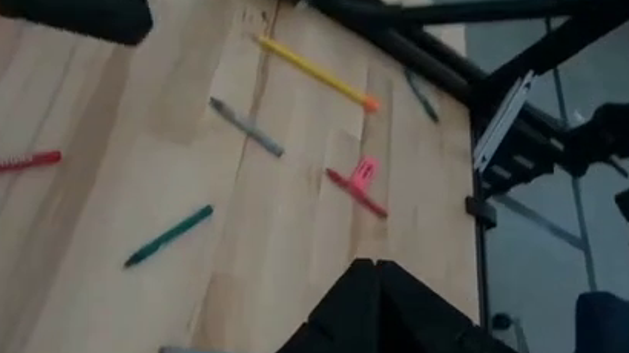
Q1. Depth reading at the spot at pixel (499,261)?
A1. 2075 mm

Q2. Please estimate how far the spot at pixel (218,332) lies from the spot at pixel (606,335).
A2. 1166 mm

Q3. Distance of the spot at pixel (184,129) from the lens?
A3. 463 mm

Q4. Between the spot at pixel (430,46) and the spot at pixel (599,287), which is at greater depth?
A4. The spot at pixel (599,287)

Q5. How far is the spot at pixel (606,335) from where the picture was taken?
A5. 1191 mm

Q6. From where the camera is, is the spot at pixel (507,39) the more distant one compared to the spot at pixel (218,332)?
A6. Yep

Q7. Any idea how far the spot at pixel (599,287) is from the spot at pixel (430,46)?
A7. 2279 mm

